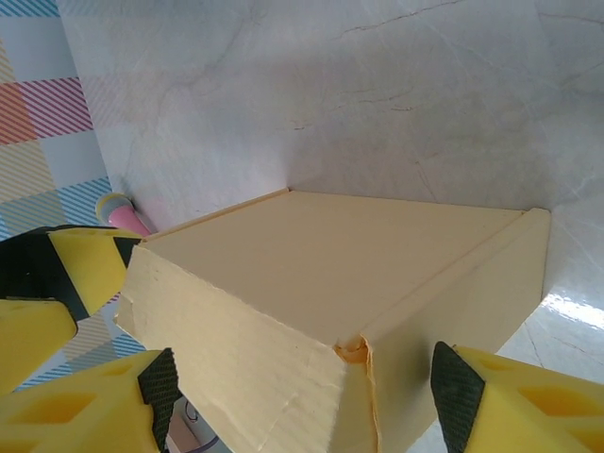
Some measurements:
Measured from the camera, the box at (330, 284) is 0.11 meters away.
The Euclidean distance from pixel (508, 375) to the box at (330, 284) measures 0.05 meters.
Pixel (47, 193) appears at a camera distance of 0.63 meters.
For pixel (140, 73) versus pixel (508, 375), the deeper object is pixel (140, 73).
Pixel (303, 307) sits 0.10 meters from the camera.
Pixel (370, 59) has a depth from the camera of 0.17 meters.
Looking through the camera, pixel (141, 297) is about 0.17 meters away.
